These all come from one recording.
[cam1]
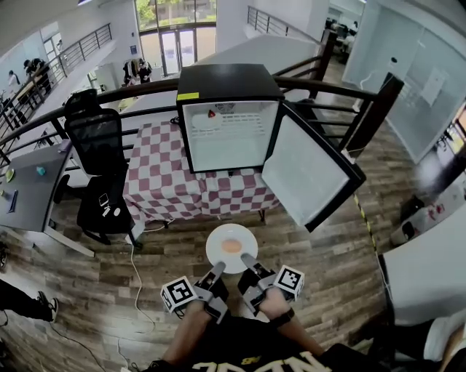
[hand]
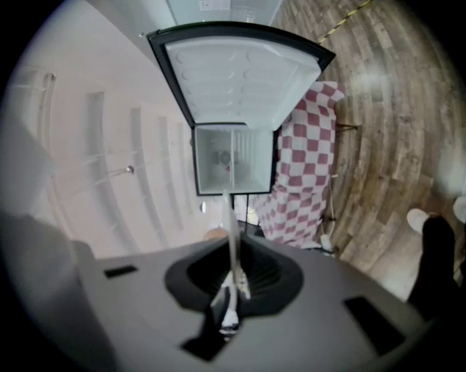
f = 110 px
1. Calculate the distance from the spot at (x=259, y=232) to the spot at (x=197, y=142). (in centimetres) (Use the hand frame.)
Approximately 106.8 centimeters
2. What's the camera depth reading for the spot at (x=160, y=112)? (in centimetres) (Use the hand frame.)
Approximately 273.8 centimeters
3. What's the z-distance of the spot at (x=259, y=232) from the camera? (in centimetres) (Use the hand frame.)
Approximately 113.4 centimeters
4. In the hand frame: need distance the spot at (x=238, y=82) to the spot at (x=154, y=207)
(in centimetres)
Approximately 441.6 centimeters
